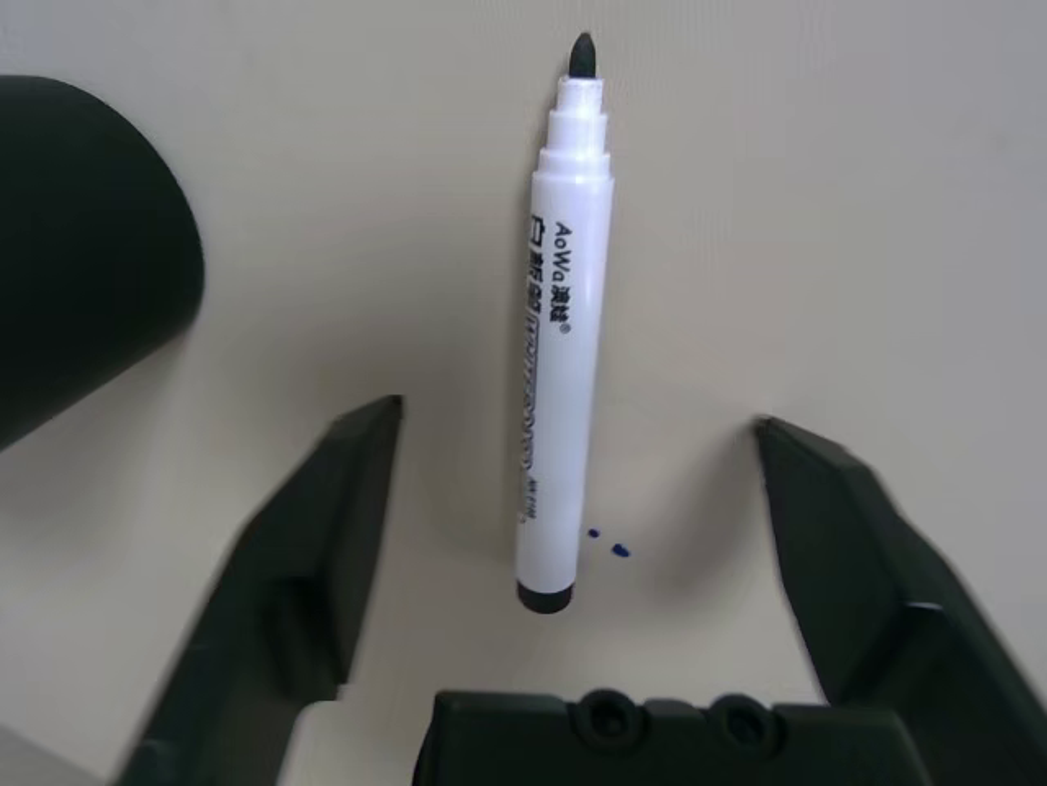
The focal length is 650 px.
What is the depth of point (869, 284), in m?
0.11
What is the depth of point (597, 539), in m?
0.15
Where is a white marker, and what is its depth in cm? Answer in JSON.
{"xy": [573, 184], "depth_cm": 10.6}
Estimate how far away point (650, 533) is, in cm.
14.8
